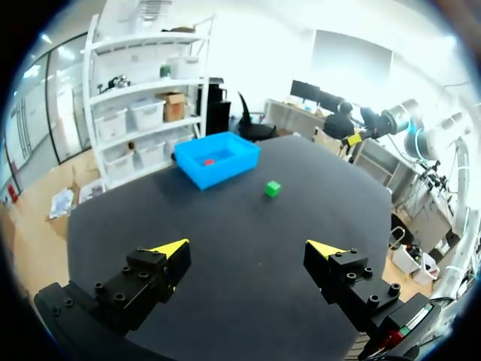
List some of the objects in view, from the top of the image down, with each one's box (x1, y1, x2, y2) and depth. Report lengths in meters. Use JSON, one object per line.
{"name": "white storage bin", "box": [167, 56, 201, 79], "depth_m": 1.059}
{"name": "black computer monitor", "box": [290, 80, 319, 102], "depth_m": 2.722}
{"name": "black office chair", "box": [237, 93, 278, 141], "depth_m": 1.663}
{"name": "brown cardboard box", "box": [156, 93, 186, 122], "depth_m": 1.216}
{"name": "white storage bin", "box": [130, 99, 165, 130], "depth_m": 1.028}
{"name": "white desk", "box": [264, 99, 325, 139], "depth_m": 3.070}
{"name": "white metal shelf", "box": [98, 117, 201, 151], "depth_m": 1.008}
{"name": "white storage bin", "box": [165, 127, 194, 157], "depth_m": 1.546}
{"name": "blue plastic bin", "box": [174, 132, 260, 190], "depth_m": 0.471}
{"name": "white storage bin", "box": [136, 138, 167, 168], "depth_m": 1.294}
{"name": "white storage bin", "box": [104, 148, 135, 180], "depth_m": 1.090}
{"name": "white metal shelf", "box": [110, 159, 172, 189], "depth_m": 1.287}
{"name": "green cube", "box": [265, 180, 281, 198], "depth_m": 0.423}

